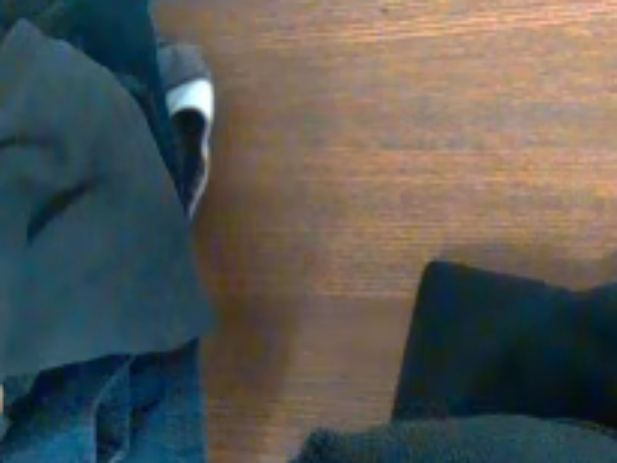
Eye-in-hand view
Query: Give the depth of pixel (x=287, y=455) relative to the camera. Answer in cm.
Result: 40.6 cm
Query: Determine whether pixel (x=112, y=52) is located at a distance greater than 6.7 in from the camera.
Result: yes
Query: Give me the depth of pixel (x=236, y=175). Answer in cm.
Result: 44.9 cm
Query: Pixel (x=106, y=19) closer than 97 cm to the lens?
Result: yes
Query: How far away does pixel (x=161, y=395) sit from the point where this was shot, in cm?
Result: 37.3 cm
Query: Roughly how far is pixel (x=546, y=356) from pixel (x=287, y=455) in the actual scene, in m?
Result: 0.115 m
